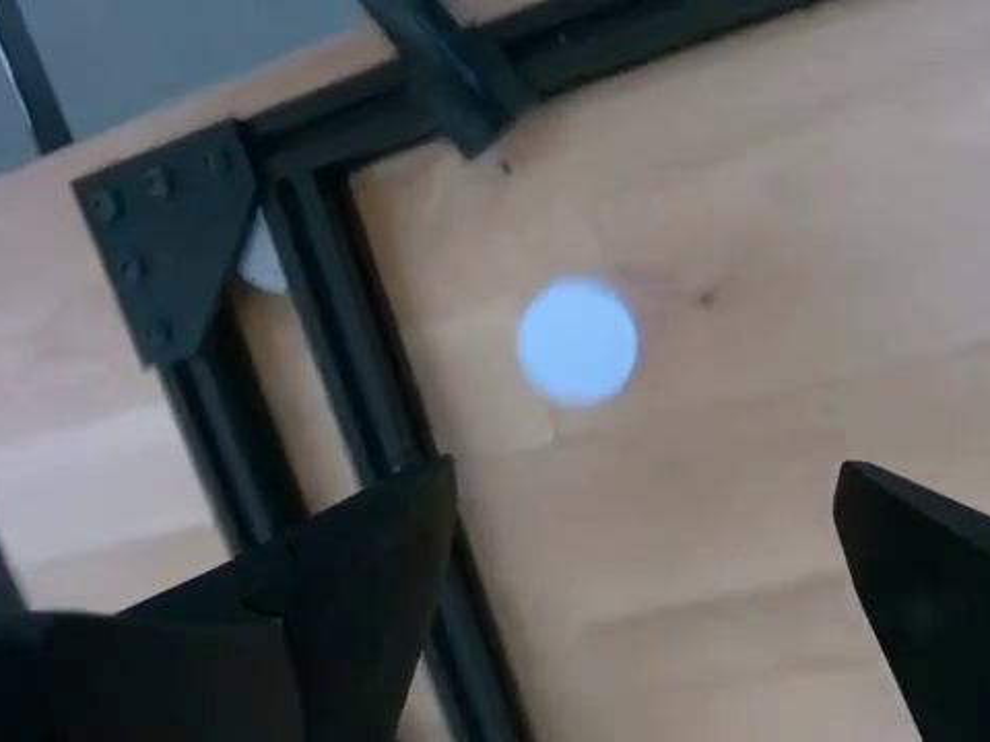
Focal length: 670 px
How much should the end effector move right or left, up or down, and forward or back to get to the stray bottle @ (580, 339)? Left by 1.2 cm / up by 1.5 cm / forward by 3.8 cm.
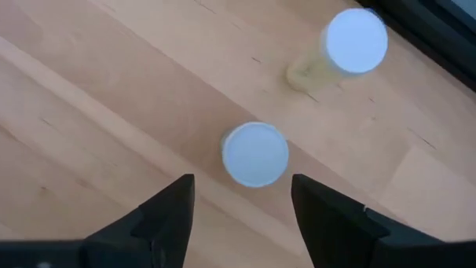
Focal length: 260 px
How much should the end effector move right or left, up or down, and forward or back to get to the white-capped bottle @ (254, 154)? Right by 0.1 cm / up by 1.6 cm / back by 0.4 cm.
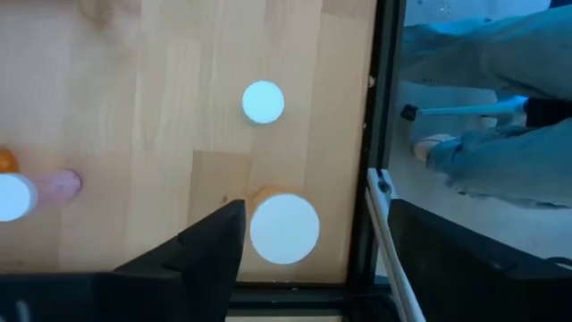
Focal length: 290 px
How much should the end effector move right or left, up or down, and forward or back to get to the orange bottle @ (283, 226)? Left by 1.3 cm / down by 4.4 cm / forward by 6.2 cm.
